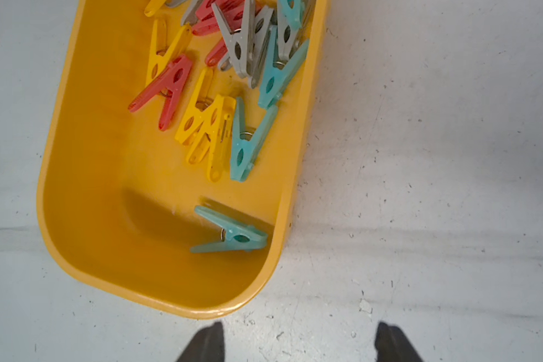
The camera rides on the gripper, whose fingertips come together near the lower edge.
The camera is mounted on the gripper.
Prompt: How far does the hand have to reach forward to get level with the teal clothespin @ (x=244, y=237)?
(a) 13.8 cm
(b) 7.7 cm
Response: a

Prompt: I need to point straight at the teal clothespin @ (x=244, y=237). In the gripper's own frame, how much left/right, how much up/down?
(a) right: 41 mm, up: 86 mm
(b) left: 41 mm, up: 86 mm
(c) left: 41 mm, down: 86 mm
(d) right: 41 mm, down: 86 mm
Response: c

